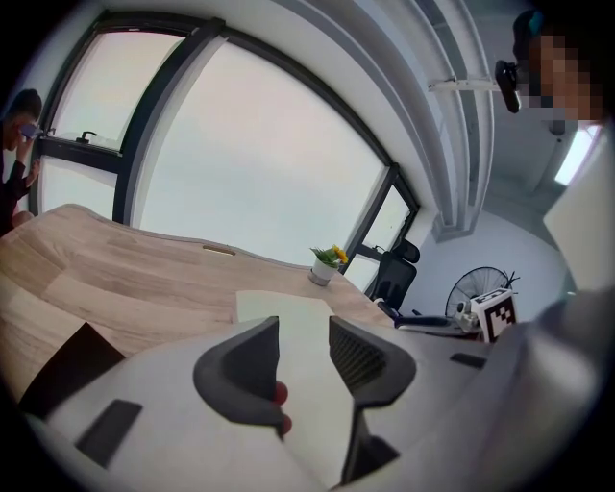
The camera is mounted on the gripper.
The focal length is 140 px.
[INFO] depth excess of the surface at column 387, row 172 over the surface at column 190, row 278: 90.0 cm
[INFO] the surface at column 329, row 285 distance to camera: 65.8 cm
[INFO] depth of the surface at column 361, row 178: 115.6 cm
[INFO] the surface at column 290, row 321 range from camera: 26.7 cm
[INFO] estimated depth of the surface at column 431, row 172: 107.8 cm
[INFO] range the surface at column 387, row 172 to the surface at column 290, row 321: 148.8 cm
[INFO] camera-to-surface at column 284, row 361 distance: 17.8 cm
